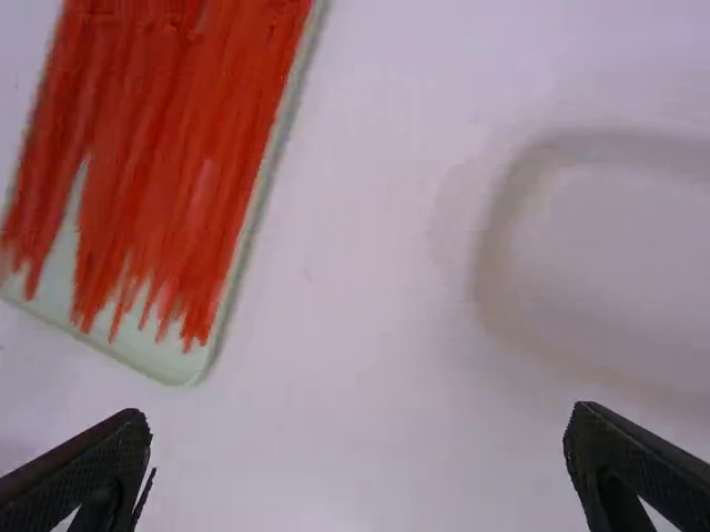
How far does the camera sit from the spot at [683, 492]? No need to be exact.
The z-distance from the camera to the spot at [683, 492] is 0.06 meters.
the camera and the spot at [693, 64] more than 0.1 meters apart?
Yes
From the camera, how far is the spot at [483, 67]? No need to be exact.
The spot at [483, 67] has a depth from the camera of 0.28 meters.
